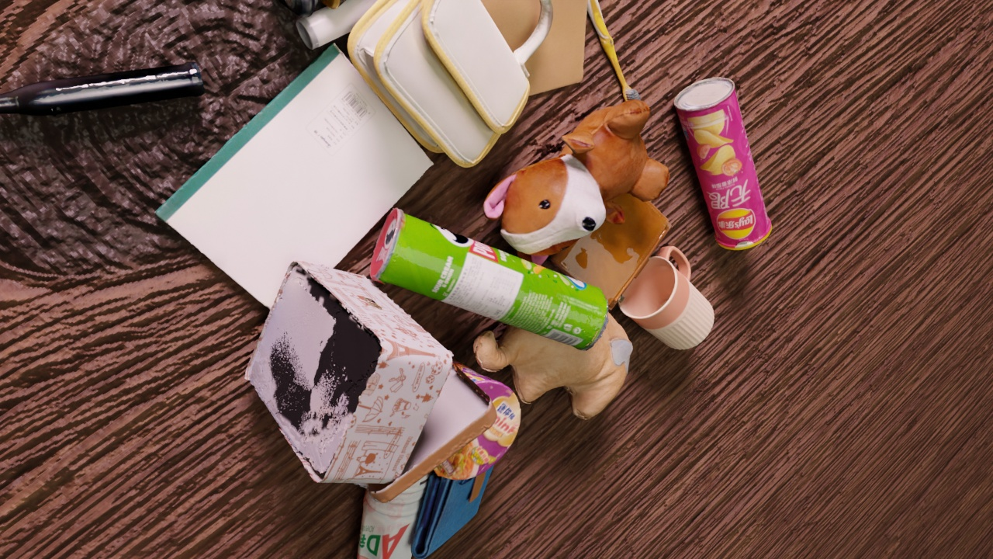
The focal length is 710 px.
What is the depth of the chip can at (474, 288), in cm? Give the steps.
Opposite edges: (377, 241), (604, 329)
True size across the line of sight ≈ 24.1 cm
Apparent size = √((604 − 377)² + (329 − 241)²) = 243 px
Distance from the camera = focal length × true size ÷ apparent size = 710 × 24.1 ÷ 243 = 70.4 cm
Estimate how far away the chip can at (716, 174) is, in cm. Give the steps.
Opposite edges: (701, 79), (746, 249)
True size across the line of sight ≈ 21.5 cm
Apparent size = √((746 − 701)² + (249 − 79)²) = 176 px
Distance from the camera = focal length × true size ÷ apparent size = 710 × 21.5 ÷ 176 = 86.7 cm
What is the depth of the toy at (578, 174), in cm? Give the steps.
Opposite edges: (487, 217), (648, 105)
True size across the line of sight ≈ 20.4 cm
Apparent size = √((648 − 487)² + (217 − 105)²) = 196 px
Distance from the camera = focal length × true size ÷ apparent size = 710 × 20.4 ÷ 196 = 73.9 cm
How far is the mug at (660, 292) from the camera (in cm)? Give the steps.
Opposite edges: (639, 273), (712, 329)
True size across the line of sight ≈ 11.5 cm
Apparent size = √((712 − 639)² + (329 − 273)²) = 92 px
Distance from the camera = focal length × true size ÷ apparent size = 710 × 11.5 ÷ 92 = 88.8 cm
